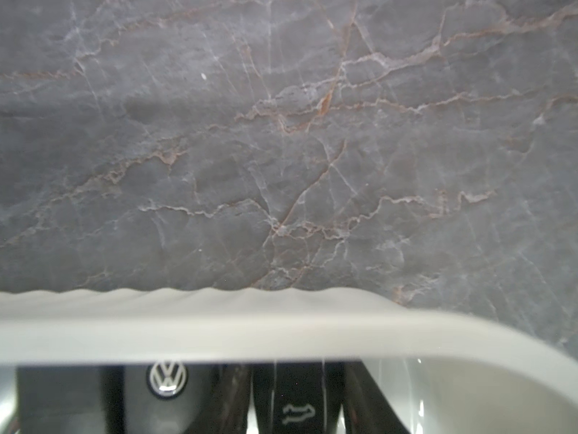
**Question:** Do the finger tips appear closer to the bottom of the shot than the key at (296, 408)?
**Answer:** no

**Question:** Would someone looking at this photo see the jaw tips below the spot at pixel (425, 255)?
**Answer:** yes

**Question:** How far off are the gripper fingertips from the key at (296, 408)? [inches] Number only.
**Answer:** 0.8

